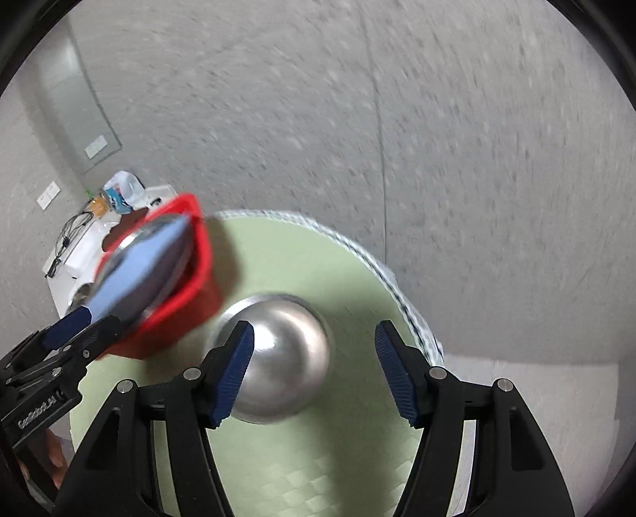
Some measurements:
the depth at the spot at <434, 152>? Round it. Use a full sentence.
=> Measured from the camera, the spot at <434, 152> is 34 centimeters away.
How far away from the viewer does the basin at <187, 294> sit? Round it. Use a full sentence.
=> The z-distance from the camera to the basin at <187, 294> is 21 centimeters.
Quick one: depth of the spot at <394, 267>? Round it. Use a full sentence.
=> Along the camera's viewing axis, the spot at <394, 267> is 63 centimeters out.
